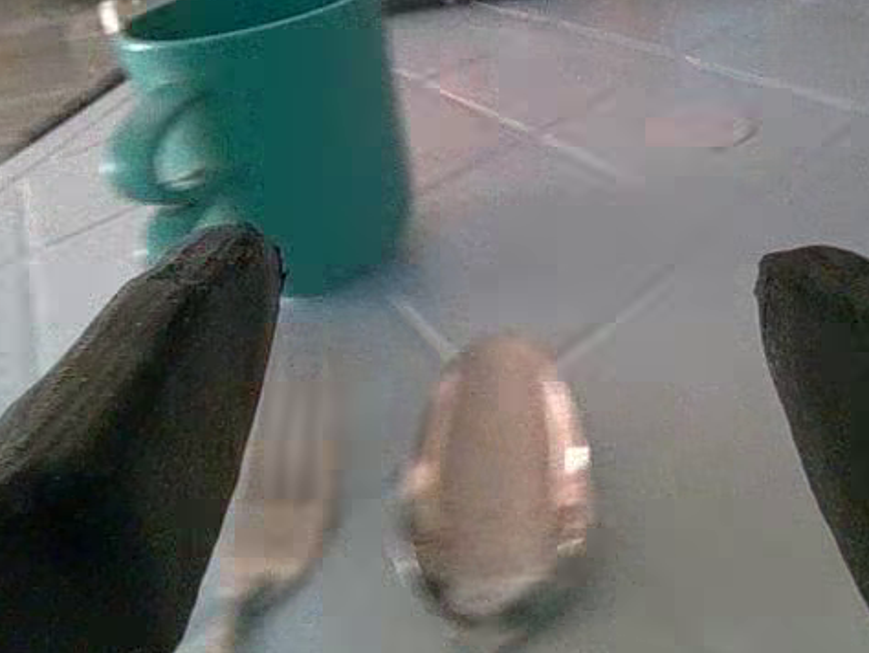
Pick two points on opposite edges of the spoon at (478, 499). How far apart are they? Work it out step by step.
Actual size ≈ 4.4 cm
Opposite edges: (401, 481), (590, 525)
Size in pixels = √((590 − 401)² + (525 − 481)²) = 194 px
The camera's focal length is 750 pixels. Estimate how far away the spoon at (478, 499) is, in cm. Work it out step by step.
Depth = focal length × actual size / size in pixels = 750 × 4.4 / 194 = 17.0 cm
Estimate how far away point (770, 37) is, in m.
0.40
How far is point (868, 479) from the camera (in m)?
0.08
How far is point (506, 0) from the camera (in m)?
0.54
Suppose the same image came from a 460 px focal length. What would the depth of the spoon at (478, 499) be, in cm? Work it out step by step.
Depth = focal length × actual size / size in pixels = 460 × 4.4 / 194 = 10.4 cm
